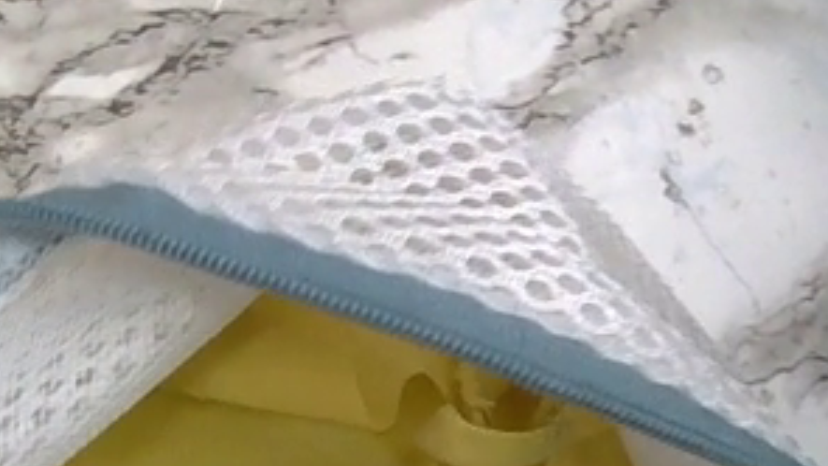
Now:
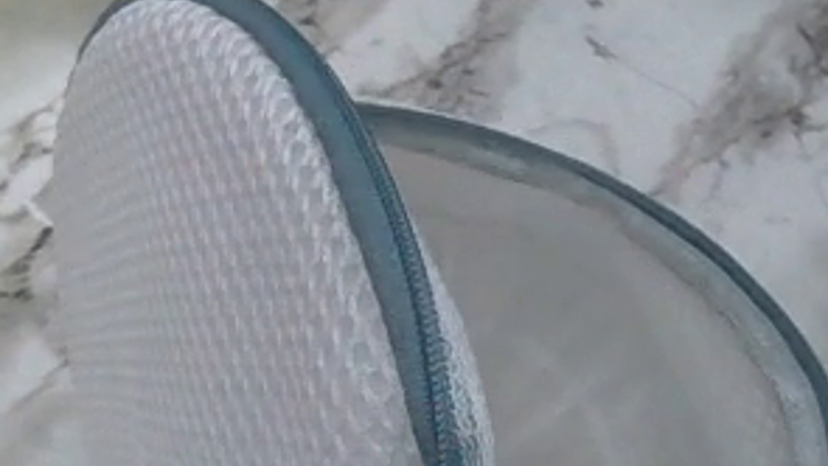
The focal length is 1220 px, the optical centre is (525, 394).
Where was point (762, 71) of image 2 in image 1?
out of view
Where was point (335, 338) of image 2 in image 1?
moved
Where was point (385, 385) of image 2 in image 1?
moved
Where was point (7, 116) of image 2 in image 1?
out of view
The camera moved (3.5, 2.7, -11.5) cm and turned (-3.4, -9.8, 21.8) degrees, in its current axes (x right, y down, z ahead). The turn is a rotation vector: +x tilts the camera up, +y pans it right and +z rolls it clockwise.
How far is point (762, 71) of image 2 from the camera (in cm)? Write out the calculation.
Match in image 1: out of view, so can't triangulate
Depth ≈ 41.4 cm
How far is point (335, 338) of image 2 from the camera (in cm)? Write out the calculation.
Match in image 1: it moved, so can't triangulate
Depth ≈ 15.0 cm
